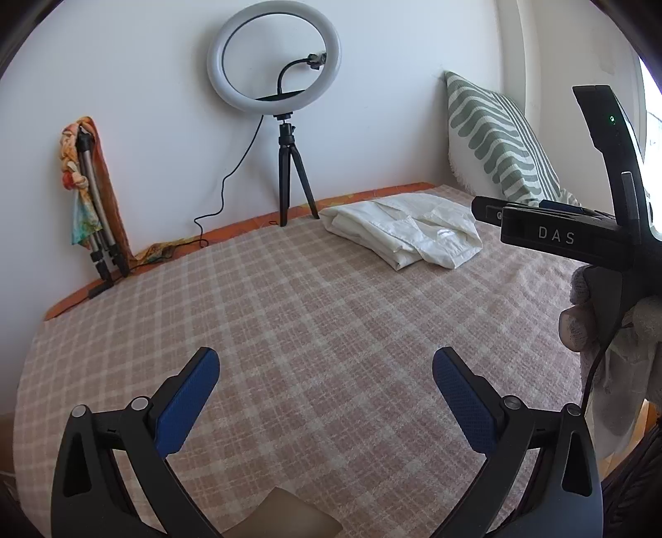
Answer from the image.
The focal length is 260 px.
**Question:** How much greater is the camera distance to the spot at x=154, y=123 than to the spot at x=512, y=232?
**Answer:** approximately 237 millimetres

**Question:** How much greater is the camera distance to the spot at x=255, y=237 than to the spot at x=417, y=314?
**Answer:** approximately 181 millimetres

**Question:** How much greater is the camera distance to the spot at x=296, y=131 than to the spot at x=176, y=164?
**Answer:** approximately 97 millimetres

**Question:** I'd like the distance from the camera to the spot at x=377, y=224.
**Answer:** approximately 389 millimetres

